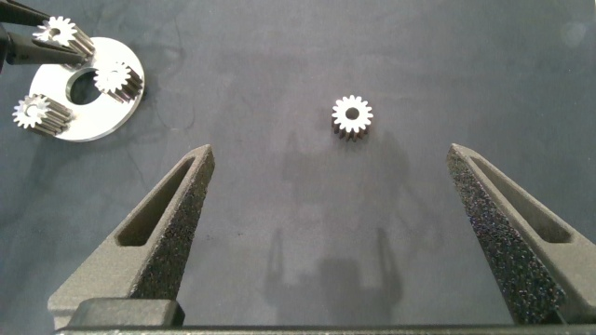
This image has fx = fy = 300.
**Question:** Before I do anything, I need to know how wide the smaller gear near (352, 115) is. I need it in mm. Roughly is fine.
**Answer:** 39

